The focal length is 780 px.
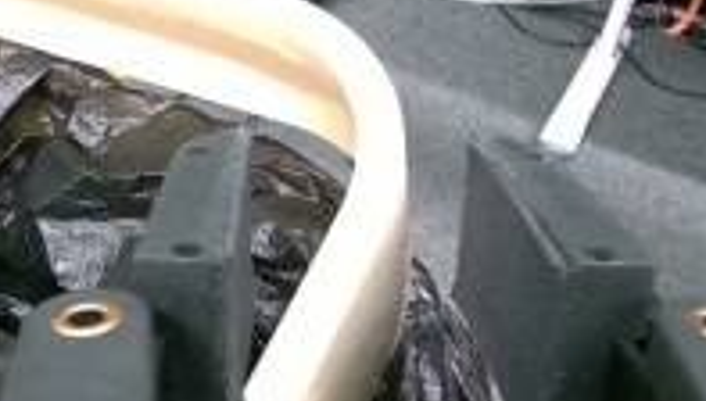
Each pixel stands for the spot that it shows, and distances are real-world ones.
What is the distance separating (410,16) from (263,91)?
1.744m

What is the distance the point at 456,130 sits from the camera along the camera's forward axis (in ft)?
5.166

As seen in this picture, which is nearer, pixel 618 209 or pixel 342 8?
pixel 618 209

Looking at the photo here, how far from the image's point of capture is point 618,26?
1660 millimetres

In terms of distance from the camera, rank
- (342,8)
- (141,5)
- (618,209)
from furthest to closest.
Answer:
(342,8), (618,209), (141,5)

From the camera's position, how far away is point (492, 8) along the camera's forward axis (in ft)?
6.184

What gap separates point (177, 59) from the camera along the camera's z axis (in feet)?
0.547

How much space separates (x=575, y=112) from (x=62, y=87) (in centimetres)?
151.0

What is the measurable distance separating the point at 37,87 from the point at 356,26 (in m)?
1.677

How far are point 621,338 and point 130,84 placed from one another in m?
0.125

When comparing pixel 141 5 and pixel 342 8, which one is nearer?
pixel 141 5

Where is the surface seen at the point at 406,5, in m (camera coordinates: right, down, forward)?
(0.128, -0.476, 1.880)

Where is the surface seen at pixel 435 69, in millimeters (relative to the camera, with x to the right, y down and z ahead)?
(177, -288, 1708)

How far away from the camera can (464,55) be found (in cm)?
174.9

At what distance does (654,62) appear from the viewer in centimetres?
178.0

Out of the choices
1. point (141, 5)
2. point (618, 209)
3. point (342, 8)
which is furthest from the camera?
point (342, 8)

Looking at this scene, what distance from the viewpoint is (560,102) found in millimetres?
1616

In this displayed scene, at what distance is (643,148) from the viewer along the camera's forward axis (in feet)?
5.170

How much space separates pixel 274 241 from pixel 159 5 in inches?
2.37

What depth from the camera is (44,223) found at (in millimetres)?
158

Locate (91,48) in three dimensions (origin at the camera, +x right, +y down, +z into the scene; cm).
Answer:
(-6.0, -3.5, 17.3)

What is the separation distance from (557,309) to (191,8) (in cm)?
10.6
